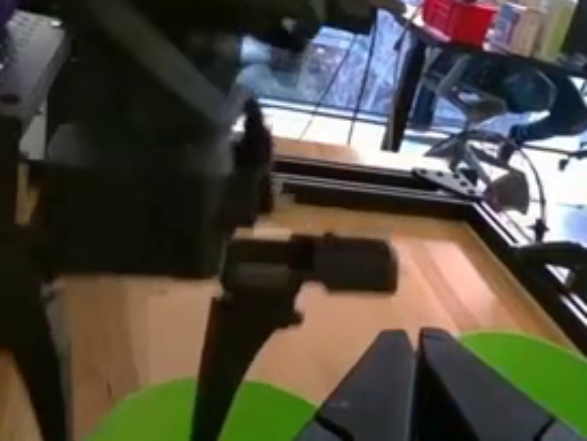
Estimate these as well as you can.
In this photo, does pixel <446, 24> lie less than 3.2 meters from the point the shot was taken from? yes
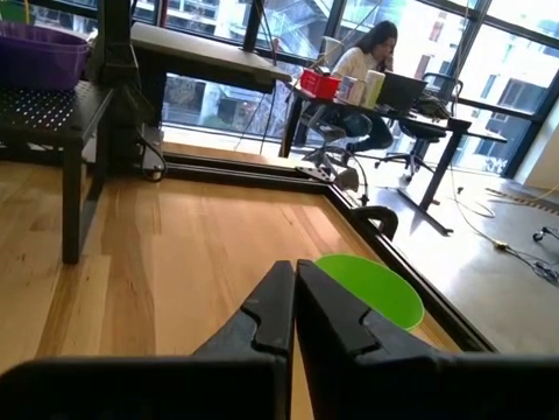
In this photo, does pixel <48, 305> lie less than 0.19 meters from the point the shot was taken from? no
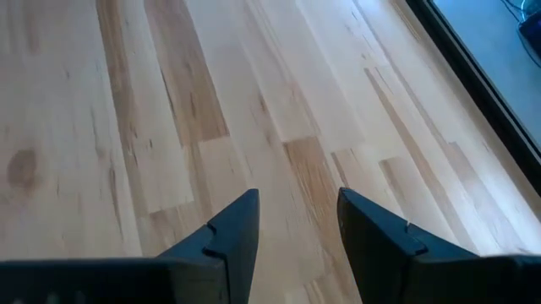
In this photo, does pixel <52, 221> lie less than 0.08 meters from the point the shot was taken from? no
